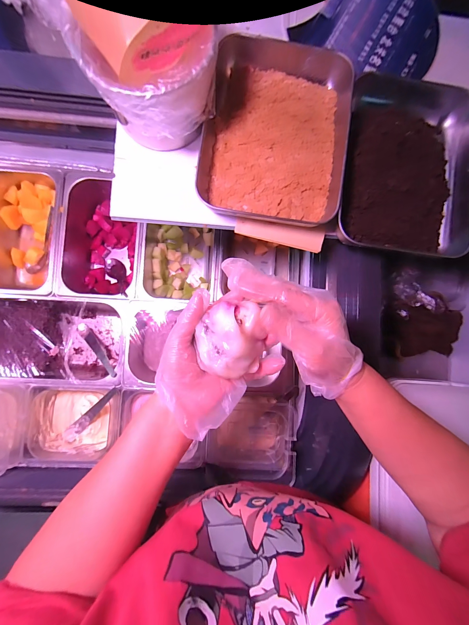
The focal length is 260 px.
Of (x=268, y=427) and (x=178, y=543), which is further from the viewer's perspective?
(x=268, y=427)

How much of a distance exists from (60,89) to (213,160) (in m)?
0.34

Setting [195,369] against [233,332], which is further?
[195,369]

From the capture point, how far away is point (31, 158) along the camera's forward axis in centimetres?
54.1

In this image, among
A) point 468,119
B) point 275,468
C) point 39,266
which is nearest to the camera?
point 468,119

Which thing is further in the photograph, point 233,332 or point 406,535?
point 406,535

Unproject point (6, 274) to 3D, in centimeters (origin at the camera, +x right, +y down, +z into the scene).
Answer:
(-51.8, -8.6, 58.2)

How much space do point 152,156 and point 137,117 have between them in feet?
0.23

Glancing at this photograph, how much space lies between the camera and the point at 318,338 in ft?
0.75

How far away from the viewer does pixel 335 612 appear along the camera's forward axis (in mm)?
175

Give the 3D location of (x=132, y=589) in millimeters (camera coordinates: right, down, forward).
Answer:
(-88, 240, 222)

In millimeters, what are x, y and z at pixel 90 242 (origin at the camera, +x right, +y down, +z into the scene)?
(-339, -166, 605)

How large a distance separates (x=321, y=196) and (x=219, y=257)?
24.0 cm

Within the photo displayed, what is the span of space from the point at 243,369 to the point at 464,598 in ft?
0.72

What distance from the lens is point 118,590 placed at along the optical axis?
9.17 inches

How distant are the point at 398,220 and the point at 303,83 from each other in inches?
9.87

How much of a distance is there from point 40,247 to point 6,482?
0.48 meters

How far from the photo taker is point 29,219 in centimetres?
55.4

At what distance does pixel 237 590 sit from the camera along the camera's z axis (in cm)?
21.0

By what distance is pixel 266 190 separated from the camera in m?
0.37

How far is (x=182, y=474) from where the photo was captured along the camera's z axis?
0.51 metres

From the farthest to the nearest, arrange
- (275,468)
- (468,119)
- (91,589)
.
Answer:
(275,468) → (468,119) → (91,589)

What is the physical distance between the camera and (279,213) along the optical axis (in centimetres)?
36.9
